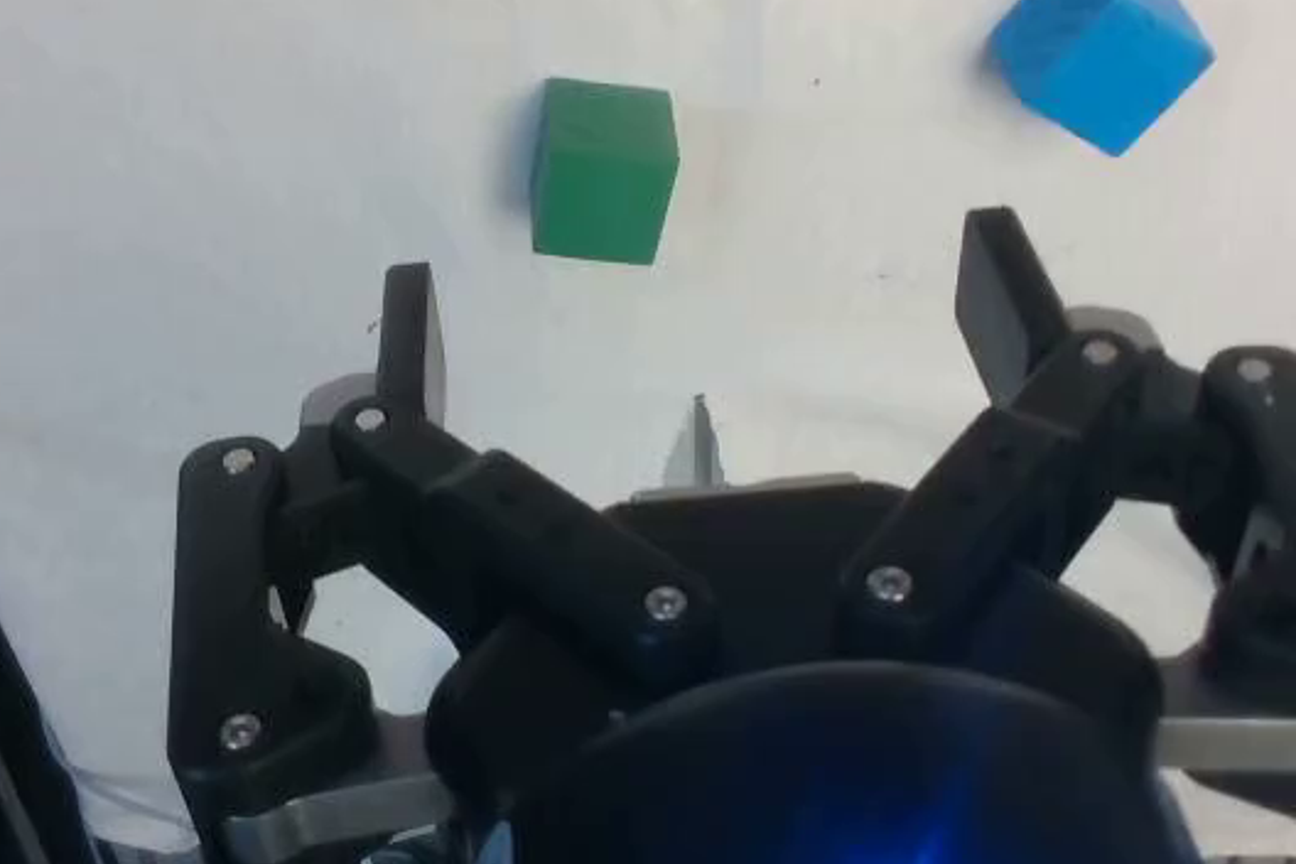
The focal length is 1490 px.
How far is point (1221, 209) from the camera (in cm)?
63.5
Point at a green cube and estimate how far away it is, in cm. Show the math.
Location: (607, 168)
Edges: (594, 259), (615, 86)
Size in the image = sqrt((615 - 594)**2 + (259 - 86)**2) = 174 px
Real size ~ 6.7 cm
Depth = focal length * real size / size in the image = 1490 * 6.7 / 174 = 57.4 cm
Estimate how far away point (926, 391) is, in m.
0.704
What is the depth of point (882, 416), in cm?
71.4
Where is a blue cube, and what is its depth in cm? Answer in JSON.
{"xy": [1103, 38], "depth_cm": 52.2}
